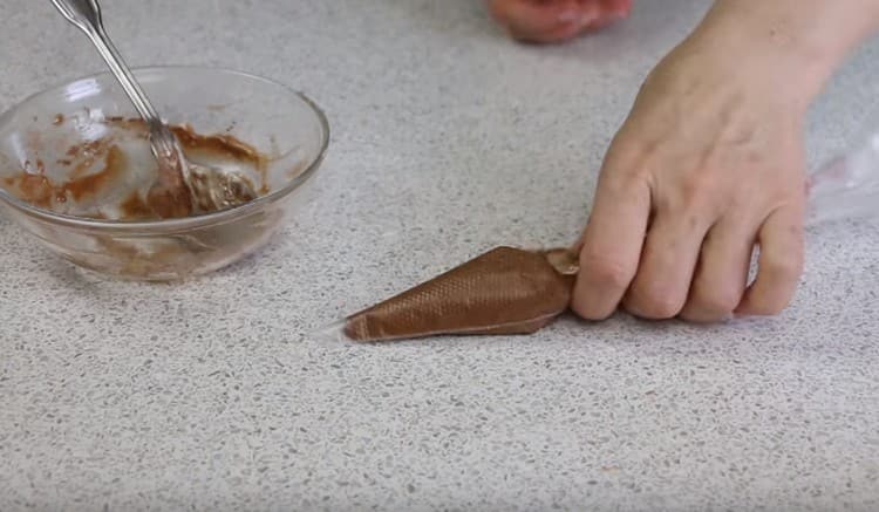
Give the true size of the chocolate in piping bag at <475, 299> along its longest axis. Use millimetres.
83
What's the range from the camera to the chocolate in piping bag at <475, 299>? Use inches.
20.1
